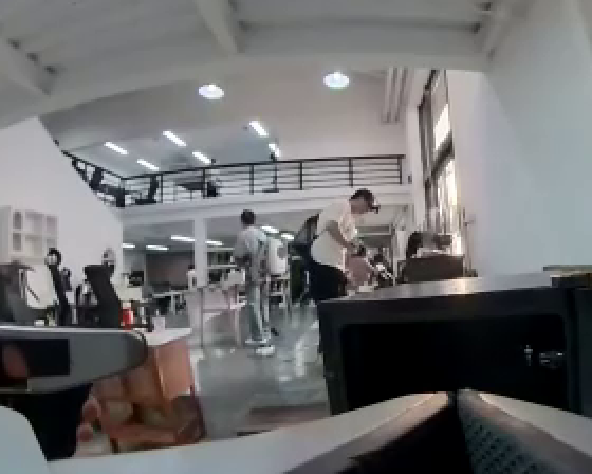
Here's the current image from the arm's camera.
Q1. Compare the spot at pixel (218, 66) with the spot at pixel (442, 316): which one is closer to the camera?
A1. the spot at pixel (442, 316)

Q2. Guess how far the spot at pixel (430, 34) is from the lens.
A2. The depth is 2.22 meters.

Q3. Kindly provide the distance between the spot at pixel (155, 274) and the spot at pixel (168, 335).
A3. Somewhere around 3.83 meters.

Q4. What's the camera's distance to the spot at pixel (282, 22)?
A4. It's about 2.41 meters away.

Q5. How far into the scene is the spot at pixel (155, 274), counting from the camera?
A5. Approximately 6.00 meters.

Q6. How far is the spot at pixel (489, 87) from me, looking through this camera?
A6. 2.21 meters.

Q7. distance from camera to the spot at pixel (168, 335)?
A7. I'd say 2.48 meters.

Q8. Find the real distance, not the image one, between the spot at pixel (489, 87) and the spot at pixel (430, 34).
A8. My estimate is 0.68 meters.

